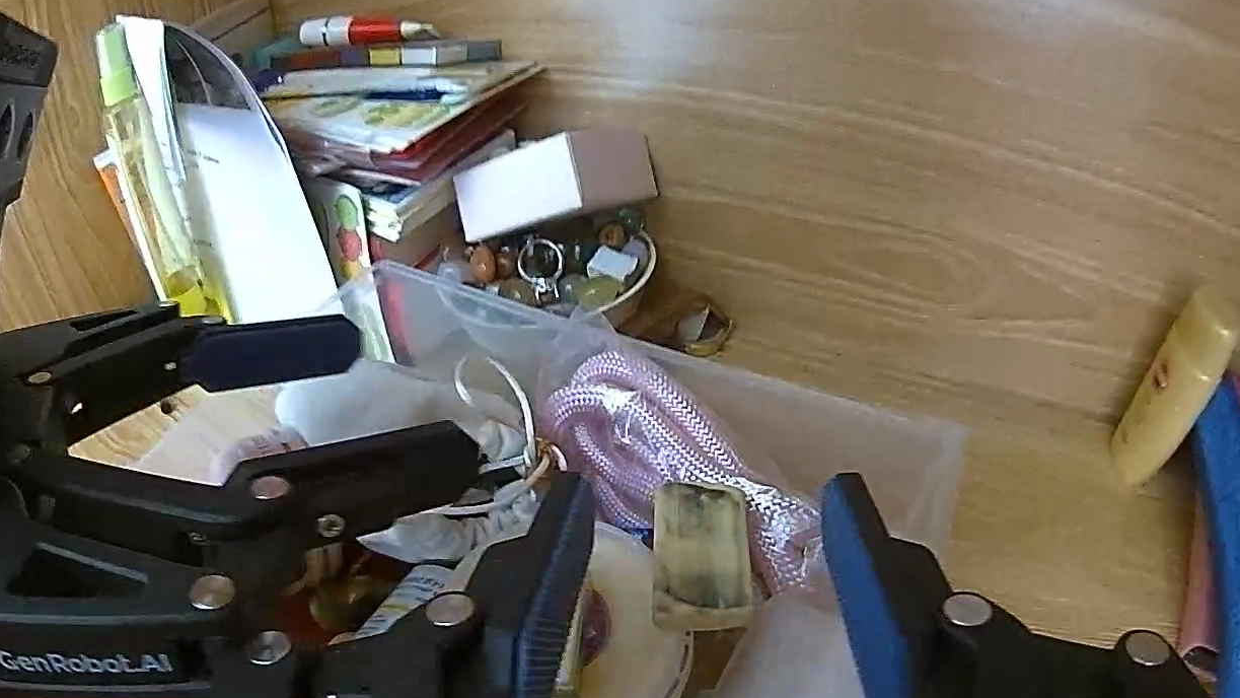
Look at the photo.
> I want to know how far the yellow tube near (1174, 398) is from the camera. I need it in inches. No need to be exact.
The camera is 9 inches from the yellow tube near (1174, 398).
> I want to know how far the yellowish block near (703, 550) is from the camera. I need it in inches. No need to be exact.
The camera is 6 inches from the yellowish block near (703, 550).
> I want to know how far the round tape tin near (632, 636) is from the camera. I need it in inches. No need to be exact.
The camera is 6 inches from the round tape tin near (632, 636).
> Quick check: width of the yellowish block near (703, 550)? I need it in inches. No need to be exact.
It's about 1 inch across.
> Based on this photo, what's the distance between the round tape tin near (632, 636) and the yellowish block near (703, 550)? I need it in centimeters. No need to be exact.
I get 3 centimeters.
